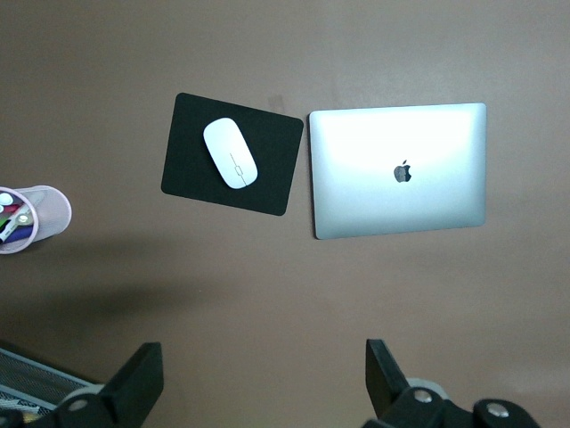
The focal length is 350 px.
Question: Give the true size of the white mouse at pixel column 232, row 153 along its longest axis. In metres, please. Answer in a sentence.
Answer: The physical length of the white mouse at pixel column 232, row 153 comes to roughly 0.112 metres.

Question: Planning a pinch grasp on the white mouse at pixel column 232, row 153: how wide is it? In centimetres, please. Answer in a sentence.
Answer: In reality, the white mouse at pixel column 232, row 153 is 5.7 centimetres wide.

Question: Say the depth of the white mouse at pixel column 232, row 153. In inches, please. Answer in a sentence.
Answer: From the lens, the white mouse at pixel column 232, row 153 is about 21.2 inches away.

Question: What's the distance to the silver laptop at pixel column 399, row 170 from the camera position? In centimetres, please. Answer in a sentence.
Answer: In camera coordinates, the silver laptop at pixel column 399, row 170 has a depth of 57.7 centimetres.

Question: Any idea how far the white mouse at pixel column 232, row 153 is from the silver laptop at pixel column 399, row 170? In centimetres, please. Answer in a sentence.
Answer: Measured point to point, the white mouse at pixel column 232, row 153 and the silver laptop at pixel column 399, row 170 are 27.8 centimetres apart.

